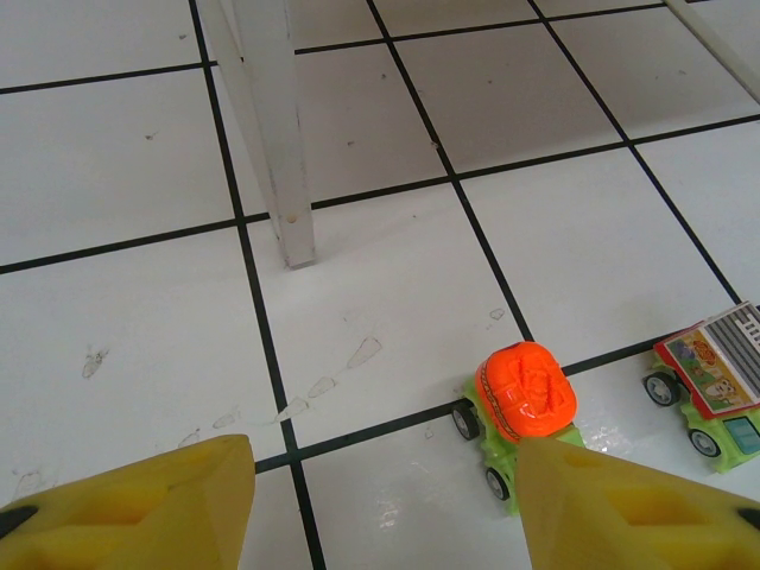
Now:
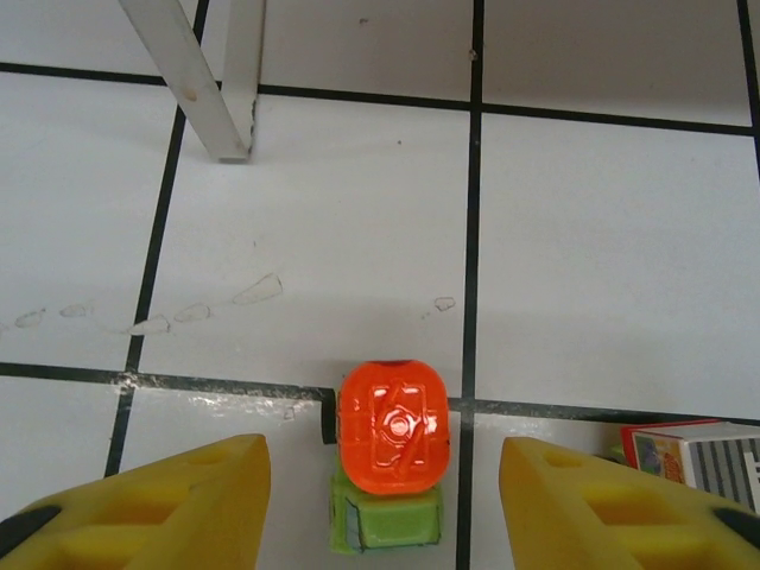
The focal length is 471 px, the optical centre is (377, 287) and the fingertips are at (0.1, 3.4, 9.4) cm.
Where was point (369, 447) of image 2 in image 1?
[527, 403]
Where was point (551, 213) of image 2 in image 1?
[535, 230]
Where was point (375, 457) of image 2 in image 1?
[534, 408]
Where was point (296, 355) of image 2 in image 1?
[413, 388]
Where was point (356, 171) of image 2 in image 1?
[394, 245]
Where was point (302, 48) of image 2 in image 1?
[318, 172]
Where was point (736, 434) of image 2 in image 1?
[724, 313]
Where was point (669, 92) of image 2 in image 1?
[565, 134]
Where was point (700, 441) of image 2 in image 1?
[709, 323]
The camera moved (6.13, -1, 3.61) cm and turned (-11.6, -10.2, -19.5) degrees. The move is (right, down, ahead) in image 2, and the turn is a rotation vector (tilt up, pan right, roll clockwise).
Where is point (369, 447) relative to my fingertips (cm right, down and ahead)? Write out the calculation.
In image 1: (527, 403)
Lens distortion: small
Corrected for the turn = (527, 403) rotated by (11.6, 10.2, 19.5) degrees = (582, 370)
Shift in x = 582 - 369 = 213 px
Pixels from centre = 582 - 377 = 205 px
Depth = (focal length * move right - pixels from centre * move ahead) / shift = (471 * 6.13 - 205 * 3.61) / 213 = (2887.23 - 740.05) / 213 = 2147.18 / 213 = 10.1 cm
Right of the camera = (x - centre x) * depth / focal length = (369 - 377) * 10.1 / 471 = -0.2 cm
Down from the camera = (y - centre y) * depth / focal length = (447 - 287) * 10.1 / 471 = 3.4 cm
From the fingertips = (right, down, depth) - fingertips = (-0.2, 3.4, 10.1) - (0.1, 3.4, 9.4) = (-0.3, 0.0, 0.7) cm
If I closed now, would that point be between the fingertips? maybe
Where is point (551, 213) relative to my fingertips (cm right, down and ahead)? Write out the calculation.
In image 1: (535, 230)
Lens distortion: small
Corrected for the turn = (535, 230) rotated by (11.6, 10.2, 19.5) degrees = (671, 202)
Shift in x = 671 - 551 = 120 px
Pixels from centre = 671 - 377 = 294 px
Depth = (focal length * move right - pixels from centre * move ahead) / shift = (471 * 6.13 - 294 * 3.61) / 120 = (2887.23 - 1061.34) / 120 = 1825.89 / 120 = 15.2 cm
Right of the camera = (x - centre x) * depth / focal length = (551 - 377) * 15.2 / 471 = 5.6 cm
Down from the camera = (y - centre y) * depth / focal length = (213 - 287) * 15.2 / 471 = -2.4 cm
From the fingertips = (right, down, depth) - fingertips = (5.6, -2.4, 15.2) - (0.1, 3.4, 9.4) = (5.5, -5.8, 5.8) cm
If I closed now, would that point be between the fingertips? no
